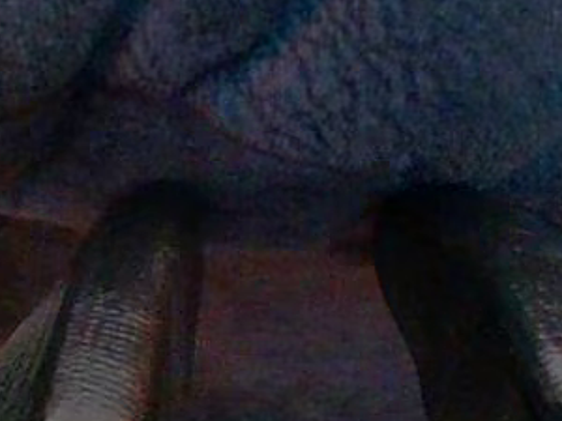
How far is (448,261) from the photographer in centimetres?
8.2

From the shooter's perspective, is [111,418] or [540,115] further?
[540,115]

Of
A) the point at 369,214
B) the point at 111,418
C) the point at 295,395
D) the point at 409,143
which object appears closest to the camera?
the point at 111,418

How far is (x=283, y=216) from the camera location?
10.0 centimetres

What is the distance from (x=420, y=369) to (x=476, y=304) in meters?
0.022

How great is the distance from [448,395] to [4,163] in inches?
2.27

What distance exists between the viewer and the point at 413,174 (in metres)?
0.084

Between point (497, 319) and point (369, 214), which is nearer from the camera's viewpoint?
point (497, 319)

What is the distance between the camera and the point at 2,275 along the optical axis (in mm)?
176

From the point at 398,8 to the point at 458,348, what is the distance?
0.035 meters

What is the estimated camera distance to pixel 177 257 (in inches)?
3.31

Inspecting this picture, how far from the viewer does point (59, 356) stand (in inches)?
2.48

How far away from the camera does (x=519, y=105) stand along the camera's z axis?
3.15 inches

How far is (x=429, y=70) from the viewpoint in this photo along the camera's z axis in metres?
0.076

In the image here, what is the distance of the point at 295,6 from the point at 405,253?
0.119 feet

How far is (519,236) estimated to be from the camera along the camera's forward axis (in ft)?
0.266

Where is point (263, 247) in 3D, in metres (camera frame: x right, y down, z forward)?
(-0.003, 0.005, 0.109)

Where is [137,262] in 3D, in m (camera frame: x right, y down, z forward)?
(-0.015, 0.006, 0.079)

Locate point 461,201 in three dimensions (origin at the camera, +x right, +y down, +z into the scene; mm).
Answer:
(21, -1, 87)

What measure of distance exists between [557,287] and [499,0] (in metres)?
0.028

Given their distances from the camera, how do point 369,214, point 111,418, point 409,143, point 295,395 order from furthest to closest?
1. point 295,395
2. point 369,214
3. point 409,143
4. point 111,418

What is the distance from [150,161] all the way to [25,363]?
3.4 cm

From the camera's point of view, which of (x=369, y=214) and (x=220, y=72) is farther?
(x=369, y=214)
